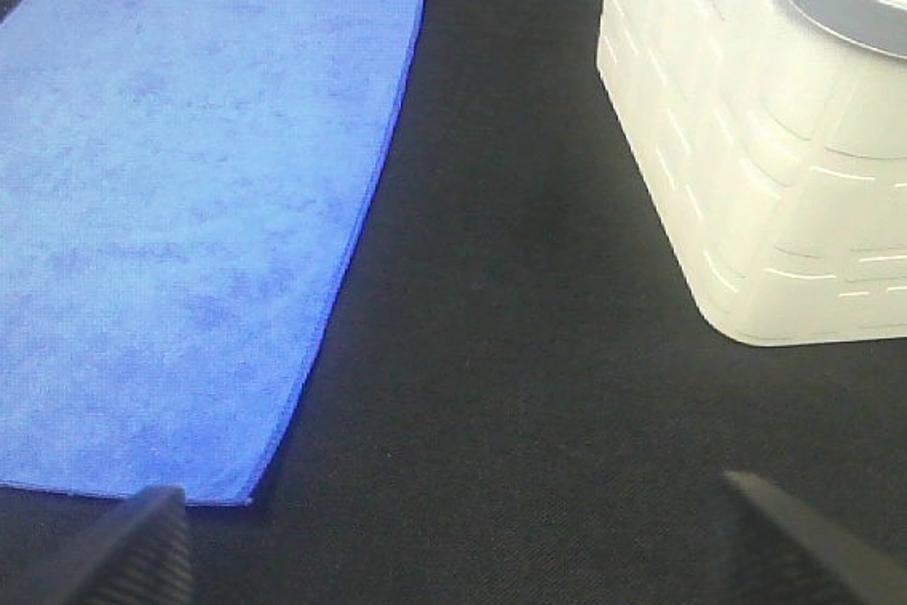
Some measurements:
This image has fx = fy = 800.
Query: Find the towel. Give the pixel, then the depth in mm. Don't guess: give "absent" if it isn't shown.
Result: (155, 246), 436 mm
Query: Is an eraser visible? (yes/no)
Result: no
